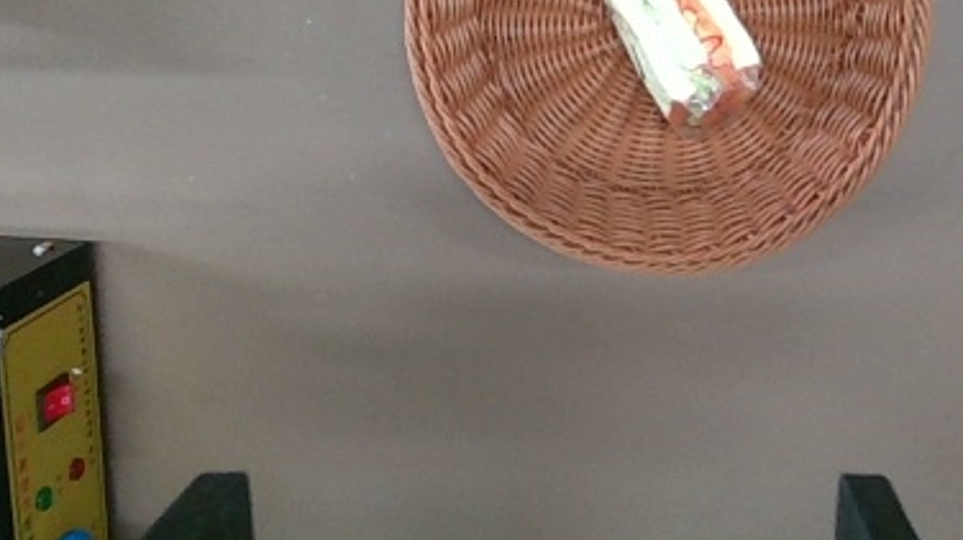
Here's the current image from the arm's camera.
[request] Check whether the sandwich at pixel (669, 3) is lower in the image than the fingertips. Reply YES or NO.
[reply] NO
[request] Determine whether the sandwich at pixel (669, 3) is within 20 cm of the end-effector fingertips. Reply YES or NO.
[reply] NO
